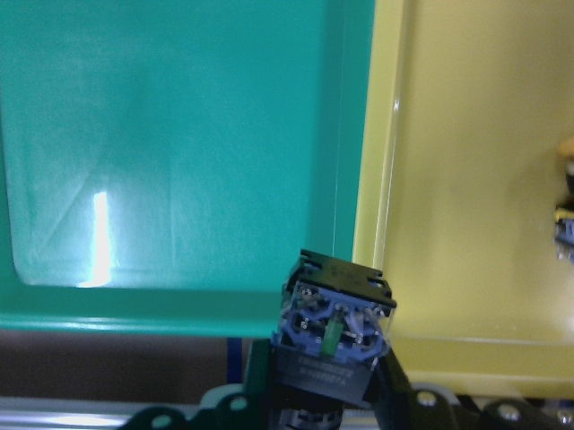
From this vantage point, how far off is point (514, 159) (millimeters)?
261 millimeters
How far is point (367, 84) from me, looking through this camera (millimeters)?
231 millimeters
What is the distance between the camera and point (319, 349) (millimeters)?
135 millimeters
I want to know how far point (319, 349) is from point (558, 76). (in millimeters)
230 millimeters
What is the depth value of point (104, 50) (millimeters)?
248 millimeters
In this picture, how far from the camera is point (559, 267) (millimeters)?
274 millimeters
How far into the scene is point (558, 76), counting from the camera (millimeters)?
251 millimeters
